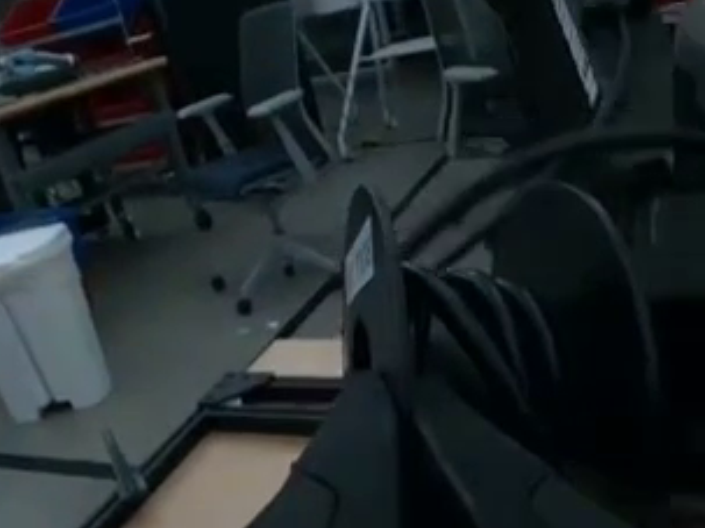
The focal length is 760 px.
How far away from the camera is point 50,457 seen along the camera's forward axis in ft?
7.68

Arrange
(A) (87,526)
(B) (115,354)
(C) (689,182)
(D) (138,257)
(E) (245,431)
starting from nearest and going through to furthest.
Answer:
(C) (689,182) → (A) (87,526) → (E) (245,431) → (B) (115,354) → (D) (138,257)

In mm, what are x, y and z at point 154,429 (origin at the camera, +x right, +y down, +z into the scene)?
(-627, 524, 2357)

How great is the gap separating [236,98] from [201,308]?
962 millimetres

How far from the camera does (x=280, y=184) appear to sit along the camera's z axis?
10.226 feet

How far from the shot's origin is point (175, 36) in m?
4.26

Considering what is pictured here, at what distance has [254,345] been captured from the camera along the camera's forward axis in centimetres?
277.4

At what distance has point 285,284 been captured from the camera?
327.7 cm

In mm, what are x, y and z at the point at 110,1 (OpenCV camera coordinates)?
(-1502, -1627, 4659)

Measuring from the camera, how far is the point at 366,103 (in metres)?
5.12

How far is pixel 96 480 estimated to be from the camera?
7.066 feet

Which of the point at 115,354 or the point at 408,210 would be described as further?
the point at 408,210

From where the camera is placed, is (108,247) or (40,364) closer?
(40,364)

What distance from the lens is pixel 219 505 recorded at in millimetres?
638

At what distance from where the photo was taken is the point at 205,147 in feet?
11.79

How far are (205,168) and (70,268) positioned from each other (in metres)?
0.98

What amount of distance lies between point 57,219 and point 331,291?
3.687 feet

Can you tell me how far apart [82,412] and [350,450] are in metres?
2.70

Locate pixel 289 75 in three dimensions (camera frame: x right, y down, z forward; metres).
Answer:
(-0.250, -0.741, 2.982)

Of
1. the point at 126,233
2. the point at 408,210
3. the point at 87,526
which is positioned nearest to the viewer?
the point at 87,526

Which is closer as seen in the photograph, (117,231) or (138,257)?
(138,257)

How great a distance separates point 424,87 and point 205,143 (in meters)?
1.99

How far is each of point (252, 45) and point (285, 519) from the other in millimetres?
3247
